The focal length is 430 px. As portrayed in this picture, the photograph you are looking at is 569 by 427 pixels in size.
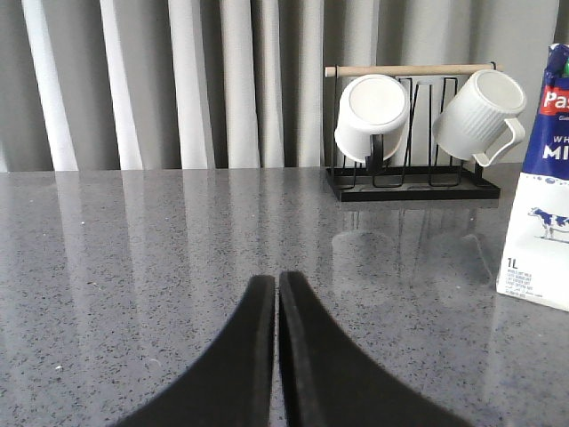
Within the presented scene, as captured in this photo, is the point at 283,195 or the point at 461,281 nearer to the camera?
the point at 461,281

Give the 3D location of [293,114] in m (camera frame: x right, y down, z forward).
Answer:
(0.016, -0.143, 0.785)

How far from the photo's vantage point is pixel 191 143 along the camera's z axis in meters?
0.775

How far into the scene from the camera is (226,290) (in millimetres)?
388

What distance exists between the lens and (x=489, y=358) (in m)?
0.300

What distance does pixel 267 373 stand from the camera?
0.250 feet

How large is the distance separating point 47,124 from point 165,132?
0.650 feet

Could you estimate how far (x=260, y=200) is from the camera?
61.9cm

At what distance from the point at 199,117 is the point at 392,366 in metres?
0.568

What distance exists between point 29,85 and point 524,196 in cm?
78.4

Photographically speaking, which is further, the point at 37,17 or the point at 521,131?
the point at 37,17

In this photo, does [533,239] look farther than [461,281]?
No

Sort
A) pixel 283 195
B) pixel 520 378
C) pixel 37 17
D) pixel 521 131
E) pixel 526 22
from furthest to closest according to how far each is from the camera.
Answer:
pixel 526 22
pixel 37 17
pixel 283 195
pixel 521 131
pixel 520 378

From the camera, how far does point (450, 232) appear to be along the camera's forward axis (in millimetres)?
507

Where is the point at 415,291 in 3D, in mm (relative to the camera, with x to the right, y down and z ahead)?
(115, 86, 385)

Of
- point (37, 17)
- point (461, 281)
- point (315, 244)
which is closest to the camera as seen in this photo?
point (461, 281)

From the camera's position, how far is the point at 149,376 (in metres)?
0.286

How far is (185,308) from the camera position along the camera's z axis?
14.25 inches

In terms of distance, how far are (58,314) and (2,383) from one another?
7.8cm

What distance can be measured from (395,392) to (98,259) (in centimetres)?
43.7

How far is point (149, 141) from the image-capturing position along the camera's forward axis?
772mm

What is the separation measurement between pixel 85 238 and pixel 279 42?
435mm

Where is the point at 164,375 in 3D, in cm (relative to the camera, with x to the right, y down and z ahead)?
(-7.8, 11.9, 28.7)
